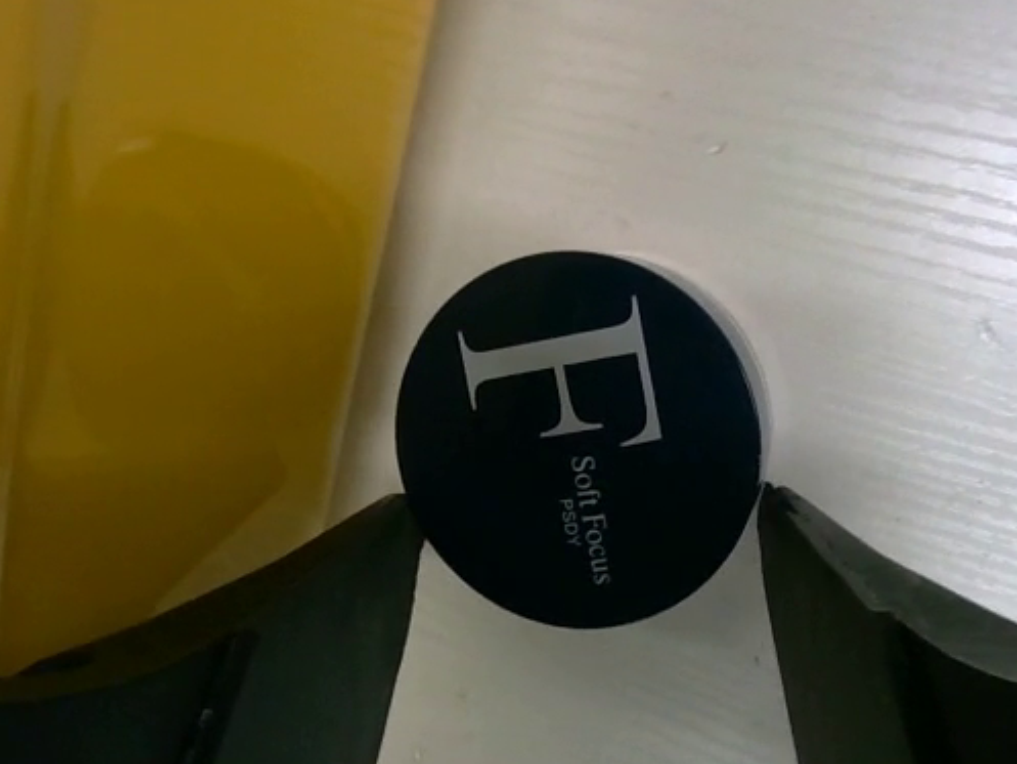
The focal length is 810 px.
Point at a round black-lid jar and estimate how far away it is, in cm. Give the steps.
Pixel: (586, 445)
Opposite edges: (579, 252), (579, 627)
Span in the image = 627 − 252 = 375 px
Real span ≈ 6.3 cm
Depth = focal length × real span ÷ span in the image = 810 × 6.3 ÷ 375 = 13.6 cm
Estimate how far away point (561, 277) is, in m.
0.133
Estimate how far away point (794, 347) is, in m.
0.146
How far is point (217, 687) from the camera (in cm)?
7.5
